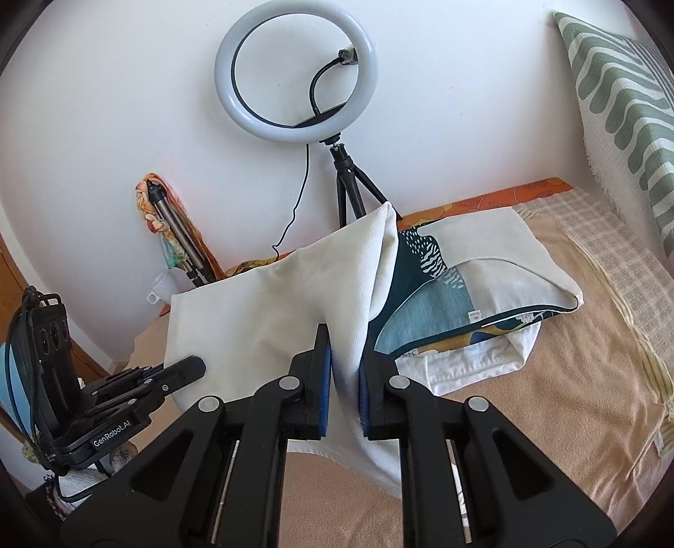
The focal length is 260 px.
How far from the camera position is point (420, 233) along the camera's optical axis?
347 mm

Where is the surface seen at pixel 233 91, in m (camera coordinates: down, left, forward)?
(-0.278, 0.168, 0.322)

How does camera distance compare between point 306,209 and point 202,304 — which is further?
point 306,209

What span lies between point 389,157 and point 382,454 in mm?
481

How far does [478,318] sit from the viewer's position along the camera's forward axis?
0.760 ft

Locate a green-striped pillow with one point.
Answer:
(624, 106)

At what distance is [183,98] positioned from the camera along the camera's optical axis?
0.376m

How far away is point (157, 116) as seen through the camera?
0.393 metres

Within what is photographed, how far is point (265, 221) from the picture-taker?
0.558 m

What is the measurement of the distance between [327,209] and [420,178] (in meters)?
0.204

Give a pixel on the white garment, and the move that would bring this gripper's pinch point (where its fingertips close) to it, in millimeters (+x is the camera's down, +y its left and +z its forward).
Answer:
(270,321), offset (-2, 43, 26)

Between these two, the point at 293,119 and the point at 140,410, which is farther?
the point at 293,119

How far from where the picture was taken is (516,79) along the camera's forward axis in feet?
1.058

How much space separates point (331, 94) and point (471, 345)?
439mm

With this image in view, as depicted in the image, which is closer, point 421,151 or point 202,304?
point 202,304

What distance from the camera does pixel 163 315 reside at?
650 mm

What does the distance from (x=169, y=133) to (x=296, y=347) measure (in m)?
0.555

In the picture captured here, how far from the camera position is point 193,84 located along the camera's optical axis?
36.0cm

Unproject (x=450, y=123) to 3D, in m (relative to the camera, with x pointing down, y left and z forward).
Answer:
(-0.272, -0.216, 0.409)
